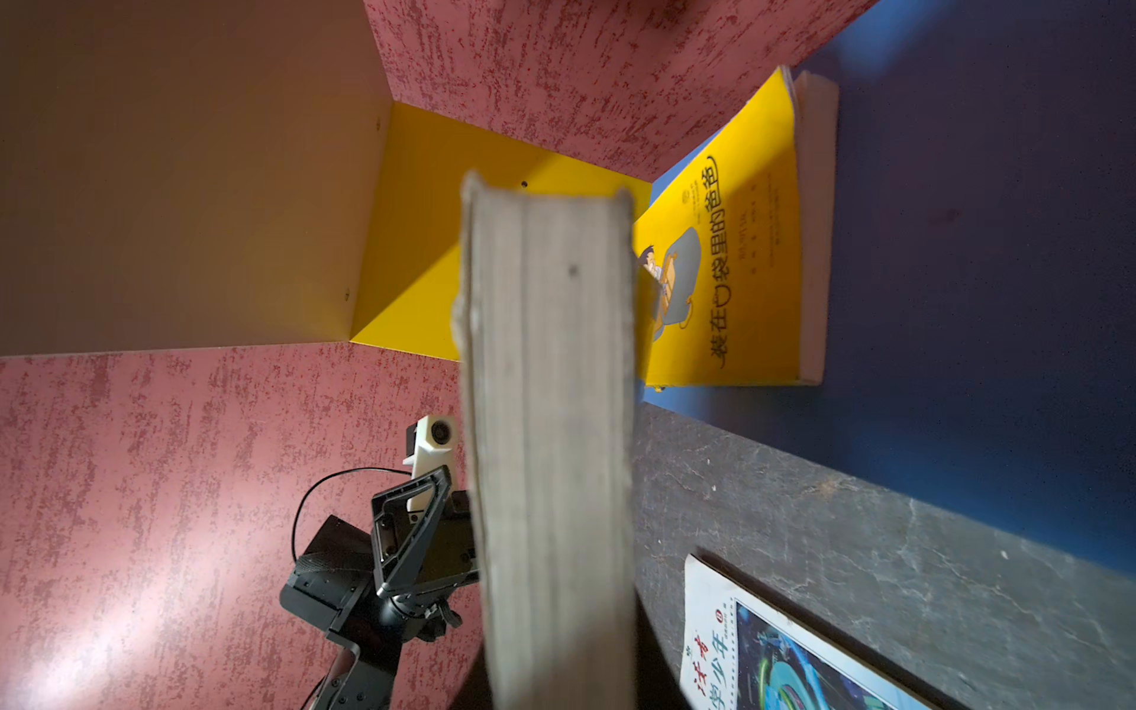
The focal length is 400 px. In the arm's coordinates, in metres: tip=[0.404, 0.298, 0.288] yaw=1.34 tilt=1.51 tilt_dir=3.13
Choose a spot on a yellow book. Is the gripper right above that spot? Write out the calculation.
Yellow book: at (735, 230)
Going straight down, the gripper lands at: (961, 623)
Error right in the picture ≈ 0.033 m (measured parallel to the ground, though from here the point appears left of the landing spot)
Error up in the picture ≈ 0.167 m
Picture right, in the arm's axes = (cos(yaw), sin(yaw)) = (cos(1.34), sin(1.34)) = (0.229, 0.973)
Picture up, in the arm's axes = (-sin(yaw), cos(yaw)) = (-0.973, 0.229)
Move = error right × picture right + error up × picture up = 0.033 × (0.229, 0.973) + 0.167 × (-0.973, 0.229) = (-0.155, 0.070) m
Goal = tip + move = (0.404, 0.298) + (-0.155, 0.070) = (0.249, 0.368) m
Distance to move = √((-0.155)² + 0.070²) = 0.170 m
Lined up (within 0.02 m)? 0.170 ≥ 0.02, so no
